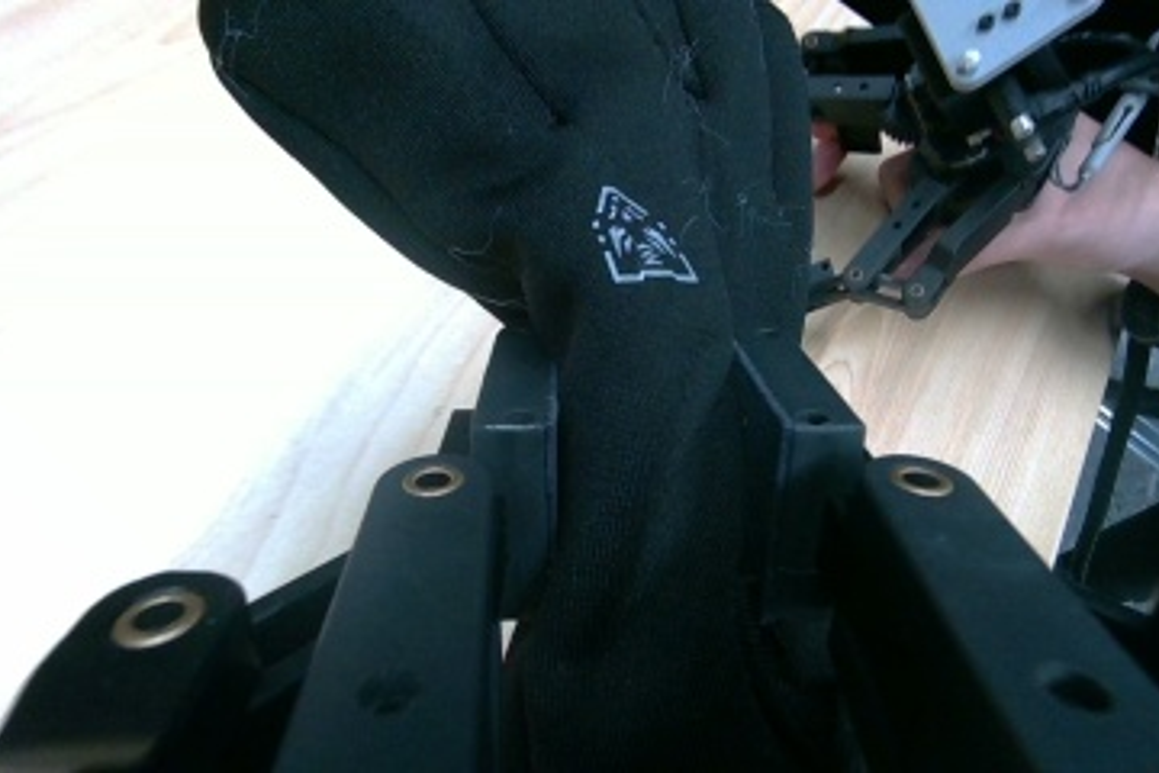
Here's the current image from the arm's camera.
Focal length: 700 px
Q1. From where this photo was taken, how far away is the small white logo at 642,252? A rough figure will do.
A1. 0.10 metres

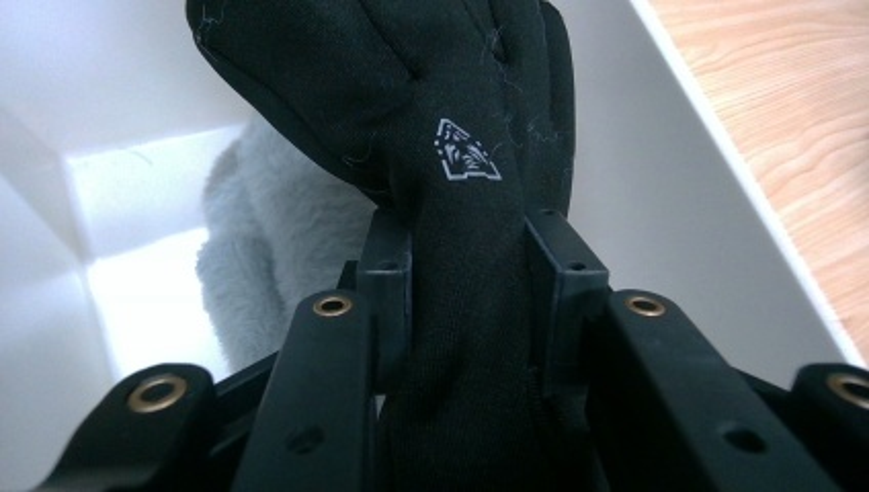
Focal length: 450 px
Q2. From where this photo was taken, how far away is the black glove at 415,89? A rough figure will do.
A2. 0.10 metres

